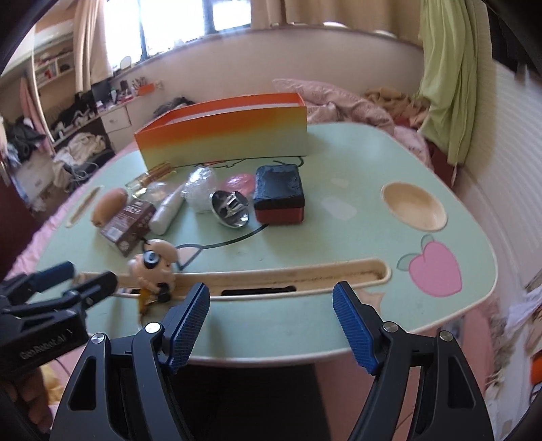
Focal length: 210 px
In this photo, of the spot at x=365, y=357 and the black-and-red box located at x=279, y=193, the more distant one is the black-and-red box located at x=279, y=193.
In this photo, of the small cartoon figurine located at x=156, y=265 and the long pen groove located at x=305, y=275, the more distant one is the long pen groove.
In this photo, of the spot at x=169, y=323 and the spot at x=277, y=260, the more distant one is the spot at x=277, y=260.
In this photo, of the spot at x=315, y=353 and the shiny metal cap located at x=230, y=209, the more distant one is the shiny metal cap located at x=230, y=209.
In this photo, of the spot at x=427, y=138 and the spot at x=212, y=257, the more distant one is the spot at x=427, y=138.
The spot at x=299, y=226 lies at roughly 6.7 in from the camera.
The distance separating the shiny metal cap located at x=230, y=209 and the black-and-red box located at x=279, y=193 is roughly 1.6 in.
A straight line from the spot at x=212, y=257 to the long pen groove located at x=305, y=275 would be 2.8 in long.
